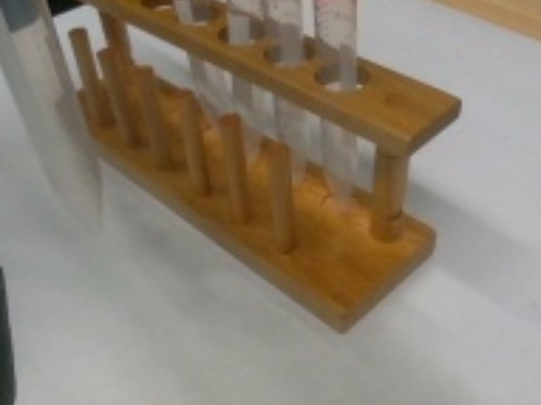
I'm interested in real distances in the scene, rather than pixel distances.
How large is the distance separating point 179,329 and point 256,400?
0.166ft

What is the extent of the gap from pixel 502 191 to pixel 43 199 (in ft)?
0.822

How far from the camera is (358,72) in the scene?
0.264 metres

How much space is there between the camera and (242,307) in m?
0.280

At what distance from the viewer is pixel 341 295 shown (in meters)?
0.262

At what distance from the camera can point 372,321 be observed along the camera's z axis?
270 millimetres

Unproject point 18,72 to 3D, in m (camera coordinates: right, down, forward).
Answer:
(-0.063, -0.032, 0.155)

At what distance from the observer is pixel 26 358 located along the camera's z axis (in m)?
0.263

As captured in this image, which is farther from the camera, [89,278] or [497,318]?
[89,278]

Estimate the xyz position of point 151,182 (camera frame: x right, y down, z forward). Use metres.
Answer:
(-0.064, -0.010, 0.331)

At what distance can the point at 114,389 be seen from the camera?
24.9cm

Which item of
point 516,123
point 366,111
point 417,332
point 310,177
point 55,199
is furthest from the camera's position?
point 516,123

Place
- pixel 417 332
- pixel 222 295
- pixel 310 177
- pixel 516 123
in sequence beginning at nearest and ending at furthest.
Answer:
pixel 417 332, pixel 222 295, pixel 310 177, pixel 516 123

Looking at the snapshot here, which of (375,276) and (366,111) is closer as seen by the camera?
(366,111)

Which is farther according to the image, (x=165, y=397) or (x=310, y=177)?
(x=310, y=177)

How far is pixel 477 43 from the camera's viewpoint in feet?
1.450

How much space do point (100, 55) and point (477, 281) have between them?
0.214m

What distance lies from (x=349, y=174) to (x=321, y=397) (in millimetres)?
101

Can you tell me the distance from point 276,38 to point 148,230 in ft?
0.393

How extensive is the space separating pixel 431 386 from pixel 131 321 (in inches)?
5.26

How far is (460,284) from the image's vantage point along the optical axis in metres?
0.284

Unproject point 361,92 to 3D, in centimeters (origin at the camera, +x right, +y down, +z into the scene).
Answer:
(3.6, -4.3, 25.0)

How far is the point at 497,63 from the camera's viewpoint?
422 mm
